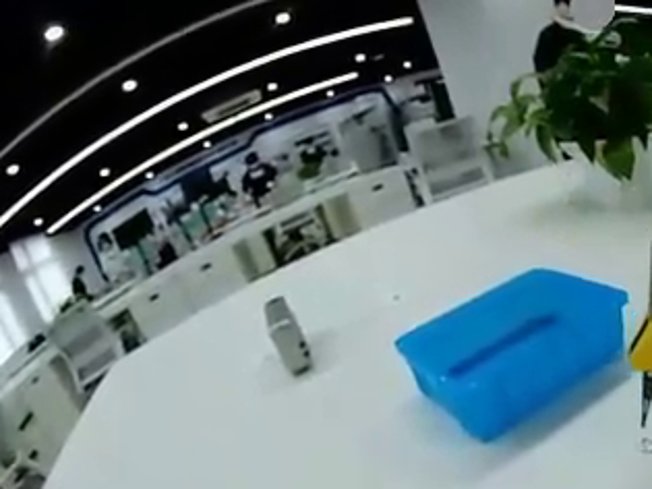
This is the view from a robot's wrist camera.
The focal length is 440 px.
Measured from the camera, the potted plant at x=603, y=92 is 0.54 m away.
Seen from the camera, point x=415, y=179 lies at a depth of 2.91 m.
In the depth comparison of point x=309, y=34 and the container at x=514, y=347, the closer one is the container at x=514, y=347.
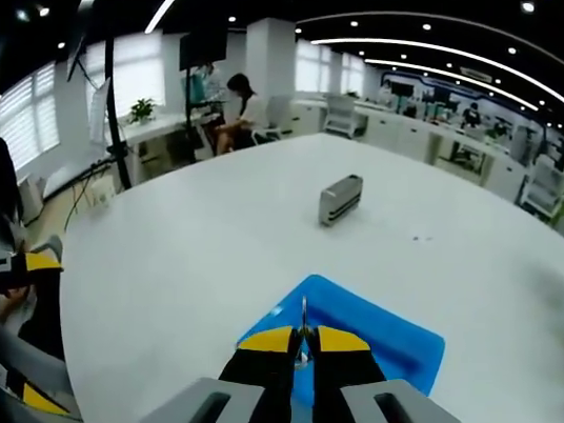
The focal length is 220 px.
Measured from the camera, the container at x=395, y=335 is 0.18 m away.
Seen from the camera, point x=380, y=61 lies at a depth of 4.77 m.
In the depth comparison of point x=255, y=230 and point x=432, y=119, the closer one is point x=255, y=230.
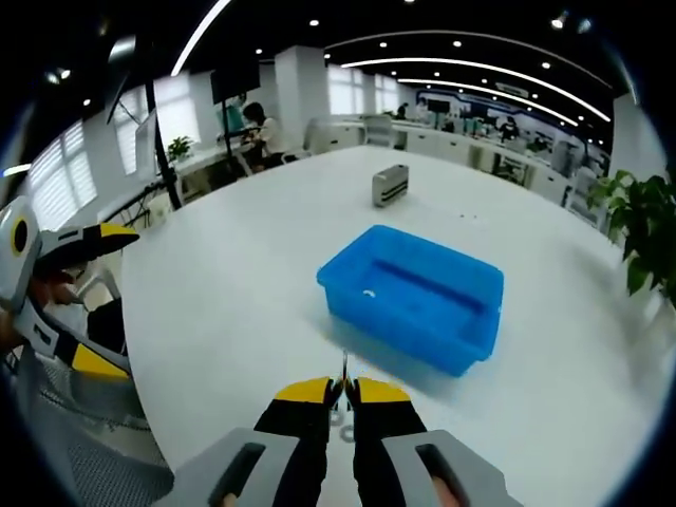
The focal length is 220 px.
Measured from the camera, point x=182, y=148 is 2.00 m away.
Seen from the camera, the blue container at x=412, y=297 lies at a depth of 0.25 m.
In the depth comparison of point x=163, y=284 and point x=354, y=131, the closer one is point x=163, y=284.
